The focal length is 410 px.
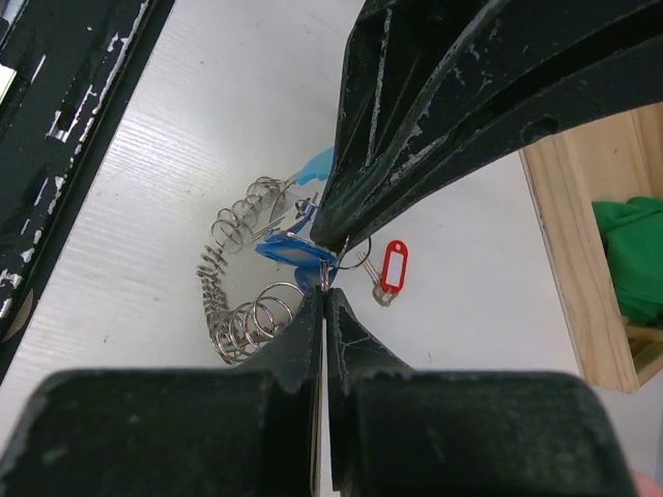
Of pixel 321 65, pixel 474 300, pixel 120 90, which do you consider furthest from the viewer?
pixel 474 300

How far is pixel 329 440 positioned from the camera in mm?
56

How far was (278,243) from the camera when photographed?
0.513 feet

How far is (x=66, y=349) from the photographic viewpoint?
0.837 ft

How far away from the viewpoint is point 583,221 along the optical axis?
40.1 centimetres

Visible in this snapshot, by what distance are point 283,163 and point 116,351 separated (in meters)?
0.181

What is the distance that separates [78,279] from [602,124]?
58.2 cm

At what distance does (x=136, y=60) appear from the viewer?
0.927 ft

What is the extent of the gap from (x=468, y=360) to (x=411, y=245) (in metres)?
0.128

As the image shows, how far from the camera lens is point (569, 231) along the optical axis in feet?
1.372

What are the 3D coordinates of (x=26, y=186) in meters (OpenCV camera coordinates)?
(-0.191, -0.039, 0.250)

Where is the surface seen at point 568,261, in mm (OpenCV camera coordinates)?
(253, 12, 429)

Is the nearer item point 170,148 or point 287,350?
point 287,350

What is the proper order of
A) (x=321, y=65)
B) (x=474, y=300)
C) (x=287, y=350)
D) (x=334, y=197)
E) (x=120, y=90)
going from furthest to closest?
(x=474, y=300) > (x=321, y=65) > (x=120, y=90) > (x=334, y=197) > (x=287, y=350)

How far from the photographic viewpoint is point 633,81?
0.280ft

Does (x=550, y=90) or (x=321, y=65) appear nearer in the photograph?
(x=550, y=90)

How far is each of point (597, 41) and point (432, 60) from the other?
4.6 cm

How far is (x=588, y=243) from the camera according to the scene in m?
0.404

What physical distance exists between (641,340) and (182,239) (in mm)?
524

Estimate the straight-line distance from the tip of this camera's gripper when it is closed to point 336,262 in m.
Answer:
0.013

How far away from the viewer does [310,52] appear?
33.9 centimetres

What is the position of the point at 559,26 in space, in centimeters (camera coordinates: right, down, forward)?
(4.5, -4.4, 7.8)

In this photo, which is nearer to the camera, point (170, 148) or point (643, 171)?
point (170, 148)

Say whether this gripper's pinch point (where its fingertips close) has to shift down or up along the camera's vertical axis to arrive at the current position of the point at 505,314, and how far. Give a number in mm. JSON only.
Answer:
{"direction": "down", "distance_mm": 49}

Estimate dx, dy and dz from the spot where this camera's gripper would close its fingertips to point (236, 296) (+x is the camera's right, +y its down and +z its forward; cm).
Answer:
(-6.9, 1.8, 15.2)

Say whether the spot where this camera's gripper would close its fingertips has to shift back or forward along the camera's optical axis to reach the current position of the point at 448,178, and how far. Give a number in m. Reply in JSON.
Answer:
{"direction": "back", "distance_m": 0.030}

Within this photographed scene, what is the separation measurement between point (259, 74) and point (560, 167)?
1.003 feet
